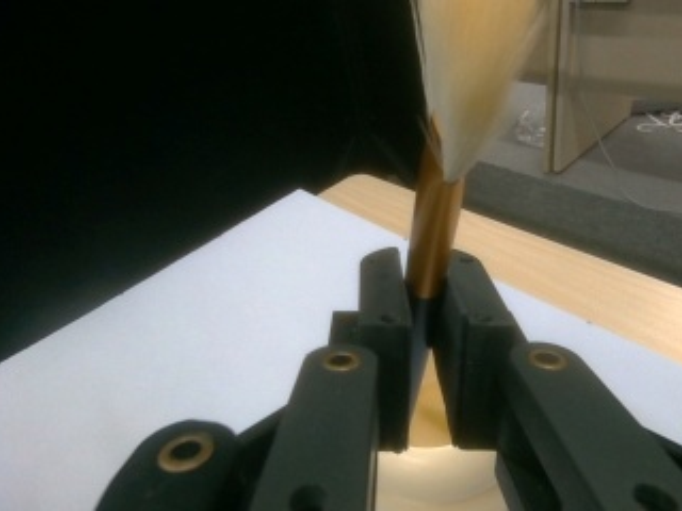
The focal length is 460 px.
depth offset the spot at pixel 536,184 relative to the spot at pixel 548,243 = 1344mm
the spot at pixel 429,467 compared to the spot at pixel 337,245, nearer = the spot at pixel 429,467
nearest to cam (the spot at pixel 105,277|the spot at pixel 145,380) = the spot at pixel 145,380
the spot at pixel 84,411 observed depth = 397mm
